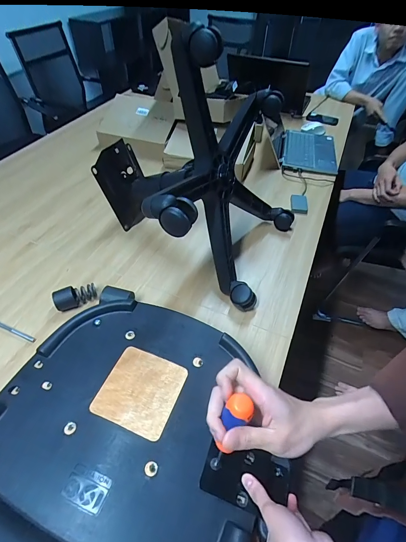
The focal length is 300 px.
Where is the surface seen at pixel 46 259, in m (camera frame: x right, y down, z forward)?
(-0.427, -0.031, 0.807)

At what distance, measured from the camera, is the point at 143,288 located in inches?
29.09

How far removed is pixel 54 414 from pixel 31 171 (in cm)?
102.2

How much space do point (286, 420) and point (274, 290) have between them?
17.92 inches

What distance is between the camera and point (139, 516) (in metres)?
0.39

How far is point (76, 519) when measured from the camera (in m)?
0.38

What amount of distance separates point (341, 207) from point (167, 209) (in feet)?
3.50

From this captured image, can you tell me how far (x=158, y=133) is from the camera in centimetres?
120.6

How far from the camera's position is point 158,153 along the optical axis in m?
1.14

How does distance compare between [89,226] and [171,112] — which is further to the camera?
[171,112]

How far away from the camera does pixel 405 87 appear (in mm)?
1597

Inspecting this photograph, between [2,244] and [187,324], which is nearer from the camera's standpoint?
[187,324]

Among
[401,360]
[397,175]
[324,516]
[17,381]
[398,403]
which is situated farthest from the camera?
[397,175]

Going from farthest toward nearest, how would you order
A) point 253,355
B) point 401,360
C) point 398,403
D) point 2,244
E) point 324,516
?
point 324,516 > point 2,244 > point 253,355 > point 401,360 > point 398,403

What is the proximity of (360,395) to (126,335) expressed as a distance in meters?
0.40

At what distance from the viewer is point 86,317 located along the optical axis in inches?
23.67

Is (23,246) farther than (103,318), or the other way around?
(23,246)

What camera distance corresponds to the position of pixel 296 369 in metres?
1.44

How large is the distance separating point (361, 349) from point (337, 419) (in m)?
1.41

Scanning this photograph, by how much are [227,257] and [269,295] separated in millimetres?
145

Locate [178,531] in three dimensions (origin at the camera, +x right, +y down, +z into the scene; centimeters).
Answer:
(-3.2, 34.0, 38.7)

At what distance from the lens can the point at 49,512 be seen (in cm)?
38.3

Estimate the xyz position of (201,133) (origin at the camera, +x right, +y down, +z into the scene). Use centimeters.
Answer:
(-0.4, -28.7, 61.8)
